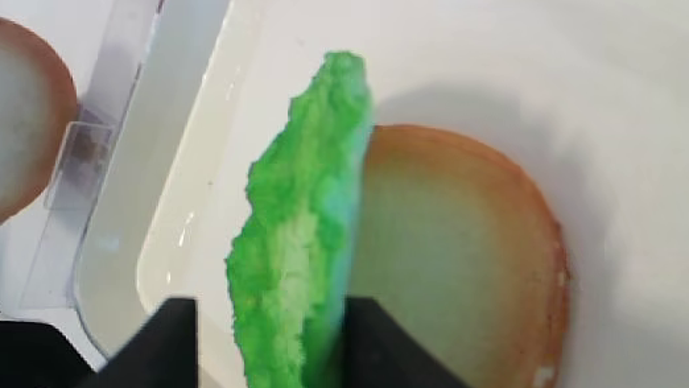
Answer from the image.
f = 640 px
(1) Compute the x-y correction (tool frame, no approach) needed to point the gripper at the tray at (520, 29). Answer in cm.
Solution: Right 7.1 cm and up 4.8 cm.
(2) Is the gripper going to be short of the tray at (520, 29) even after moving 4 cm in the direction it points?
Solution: Yes.
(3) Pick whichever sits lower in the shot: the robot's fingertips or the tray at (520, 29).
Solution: The robot's fingertips.
